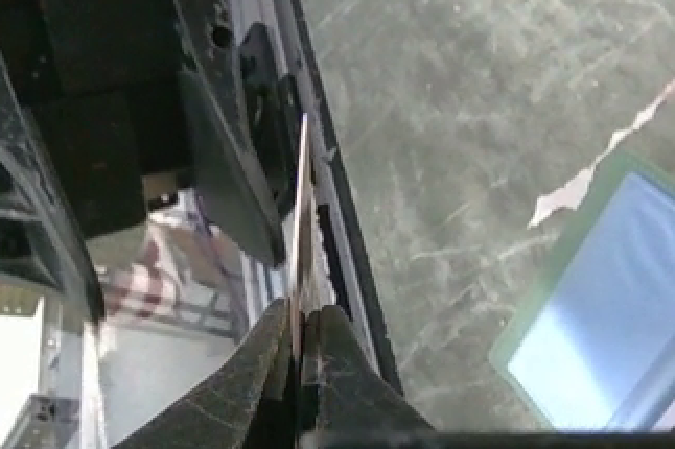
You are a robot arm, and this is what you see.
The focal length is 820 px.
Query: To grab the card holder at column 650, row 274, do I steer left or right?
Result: right
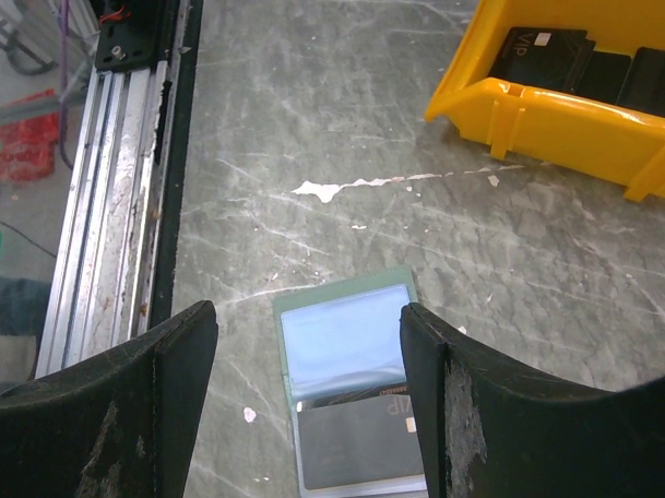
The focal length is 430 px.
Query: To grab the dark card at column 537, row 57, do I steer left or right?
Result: right
